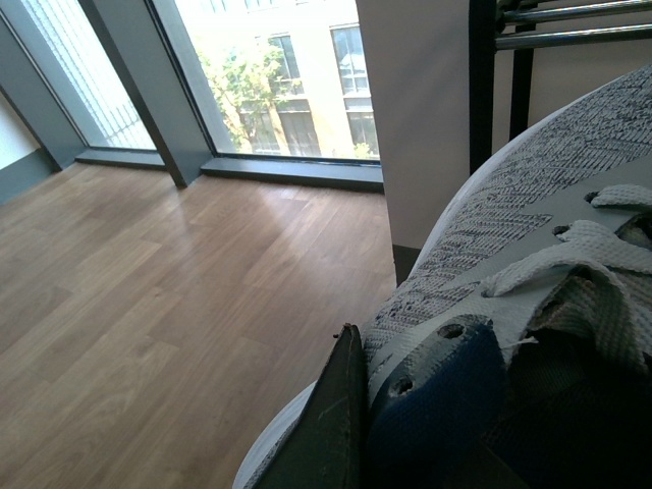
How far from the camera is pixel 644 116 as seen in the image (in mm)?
117

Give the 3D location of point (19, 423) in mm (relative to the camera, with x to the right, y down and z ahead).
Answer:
(-785, 449, 1033)

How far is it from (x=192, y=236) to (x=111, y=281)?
1.072 ft

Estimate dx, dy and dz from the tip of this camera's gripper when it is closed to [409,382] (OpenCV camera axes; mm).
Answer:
(5, 1, -34)

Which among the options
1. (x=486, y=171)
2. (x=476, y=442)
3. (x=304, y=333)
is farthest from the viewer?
(x=304, y=333)

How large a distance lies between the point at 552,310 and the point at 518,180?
0.195 ft

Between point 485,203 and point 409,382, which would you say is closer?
point 409,382

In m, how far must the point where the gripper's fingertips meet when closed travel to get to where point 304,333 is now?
0.97

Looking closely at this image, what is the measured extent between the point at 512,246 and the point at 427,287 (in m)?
0.02

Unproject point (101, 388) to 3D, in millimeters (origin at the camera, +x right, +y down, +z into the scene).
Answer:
(-591, 369, 1060)

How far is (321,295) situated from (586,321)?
1079 mm

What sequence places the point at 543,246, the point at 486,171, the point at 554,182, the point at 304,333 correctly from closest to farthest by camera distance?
the point at 543,246 → the point at 554,182 → the point at 486,171 → the point at 304,333

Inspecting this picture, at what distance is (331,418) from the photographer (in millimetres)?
68

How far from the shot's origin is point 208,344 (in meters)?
1.10

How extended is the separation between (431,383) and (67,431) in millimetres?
1198

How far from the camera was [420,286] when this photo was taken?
102mm

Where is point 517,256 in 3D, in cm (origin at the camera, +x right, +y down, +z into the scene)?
(4.4, 0.2, 9.2)

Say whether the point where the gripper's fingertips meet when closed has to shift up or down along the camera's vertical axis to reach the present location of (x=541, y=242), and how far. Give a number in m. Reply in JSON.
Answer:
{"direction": "up", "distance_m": 0.023}

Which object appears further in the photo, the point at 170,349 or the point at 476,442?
the point at 170,349

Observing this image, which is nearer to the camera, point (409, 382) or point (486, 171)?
point (409, 382)

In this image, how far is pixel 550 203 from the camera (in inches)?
4.23

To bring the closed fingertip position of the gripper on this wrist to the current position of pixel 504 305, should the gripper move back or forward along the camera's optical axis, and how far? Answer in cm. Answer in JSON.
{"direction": "back", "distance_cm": 2.3}

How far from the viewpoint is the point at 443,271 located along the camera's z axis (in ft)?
0.34

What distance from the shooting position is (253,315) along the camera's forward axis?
3.772 ft

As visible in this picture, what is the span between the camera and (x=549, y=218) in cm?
10.1

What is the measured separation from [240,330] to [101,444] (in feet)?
1.35

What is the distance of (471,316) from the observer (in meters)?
0.08
